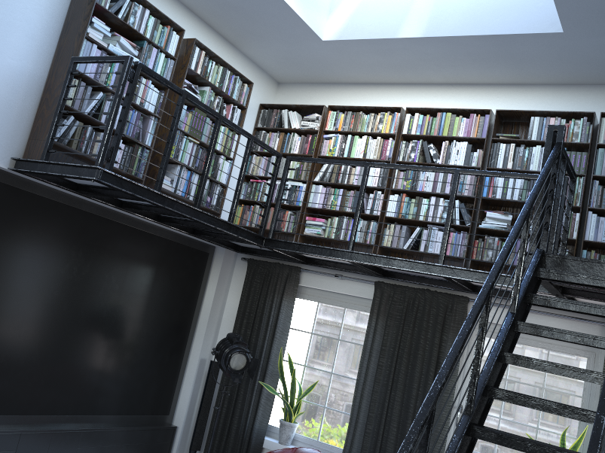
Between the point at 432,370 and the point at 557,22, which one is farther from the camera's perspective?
the point at 432,370

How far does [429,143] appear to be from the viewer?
678 centimetres

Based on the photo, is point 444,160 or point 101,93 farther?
point 444,160

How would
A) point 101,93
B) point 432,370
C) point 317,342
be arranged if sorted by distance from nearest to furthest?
1. point 101,93
2. point 432,370
3. point 317,342

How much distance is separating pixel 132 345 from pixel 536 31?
4.64 metres

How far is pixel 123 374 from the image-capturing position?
21.2 feet

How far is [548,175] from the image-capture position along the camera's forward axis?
400cm

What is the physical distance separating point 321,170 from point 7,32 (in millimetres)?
3402

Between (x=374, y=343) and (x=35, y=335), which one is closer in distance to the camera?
(x=35, y=335)

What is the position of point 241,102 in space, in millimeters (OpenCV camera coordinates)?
(-638, -1295, 6902)

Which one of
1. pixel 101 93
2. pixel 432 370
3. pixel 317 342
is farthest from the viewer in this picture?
pixel 317 342

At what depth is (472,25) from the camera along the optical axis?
577cm

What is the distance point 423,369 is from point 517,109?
265 centimetres

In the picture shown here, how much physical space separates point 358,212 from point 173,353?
2595 mm

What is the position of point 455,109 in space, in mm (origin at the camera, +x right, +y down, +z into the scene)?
(1487, -1142, 6497)

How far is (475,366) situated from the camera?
3043mm

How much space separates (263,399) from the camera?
6922mm

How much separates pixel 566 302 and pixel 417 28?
129 inches

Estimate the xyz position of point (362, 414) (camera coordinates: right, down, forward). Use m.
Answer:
(0.56, 1.76, 6.41)

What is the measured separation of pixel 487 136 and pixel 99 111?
3.54 metres

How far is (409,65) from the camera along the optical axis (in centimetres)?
666

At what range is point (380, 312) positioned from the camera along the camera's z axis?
21.5 ft

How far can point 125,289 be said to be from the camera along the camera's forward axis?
634 cm
